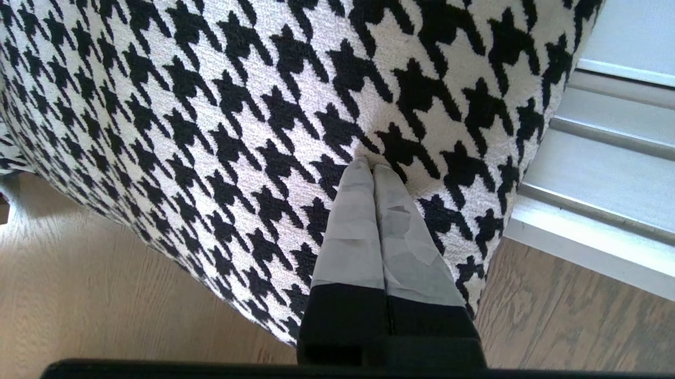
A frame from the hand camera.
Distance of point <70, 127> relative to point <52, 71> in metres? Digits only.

0.027

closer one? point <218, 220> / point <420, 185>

point <420, 185>

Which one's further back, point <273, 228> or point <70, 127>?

point <70, 127>

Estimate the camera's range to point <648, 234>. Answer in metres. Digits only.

0.181

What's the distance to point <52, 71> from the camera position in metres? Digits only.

0.166

